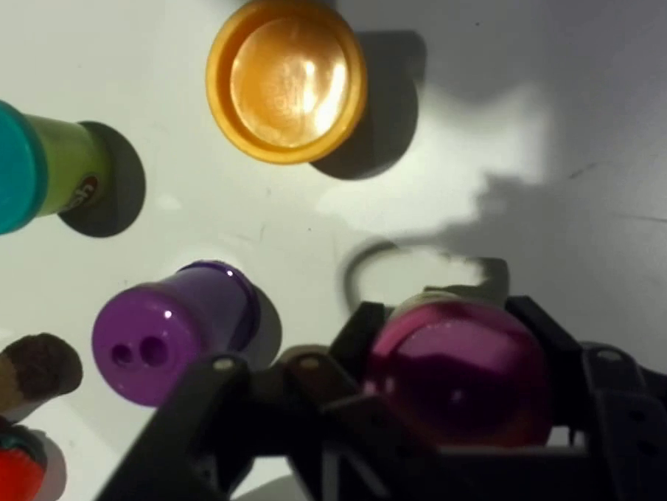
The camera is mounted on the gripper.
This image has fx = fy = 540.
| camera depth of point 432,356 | 14 cm. |
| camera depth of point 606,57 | 19 cm. |
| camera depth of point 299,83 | 17 cm. |
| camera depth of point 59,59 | 24 cm. |
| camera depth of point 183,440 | 10 cm. |
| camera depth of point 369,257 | 23 cm. |
